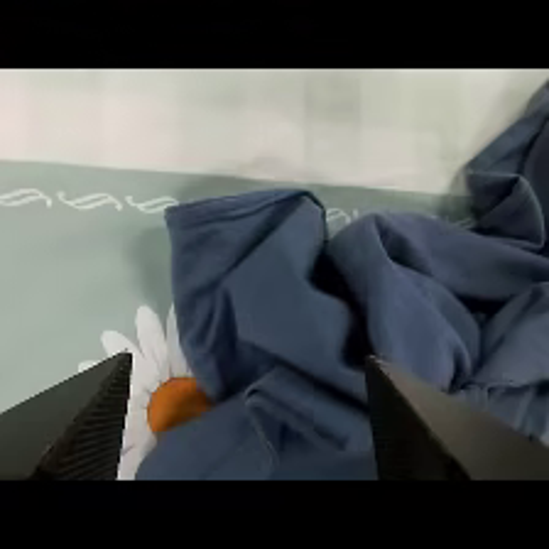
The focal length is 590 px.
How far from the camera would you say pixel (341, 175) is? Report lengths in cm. Close to 36.1 centimetres.
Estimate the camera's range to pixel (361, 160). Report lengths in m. I'd say 0.366 metres.
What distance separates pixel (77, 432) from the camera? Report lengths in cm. Somewhere near 8.8 centimetres.
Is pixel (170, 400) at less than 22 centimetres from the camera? no
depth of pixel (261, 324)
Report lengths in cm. It's about 30.8 centimetres away.
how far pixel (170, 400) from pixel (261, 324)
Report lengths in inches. Around 2.5 inches.
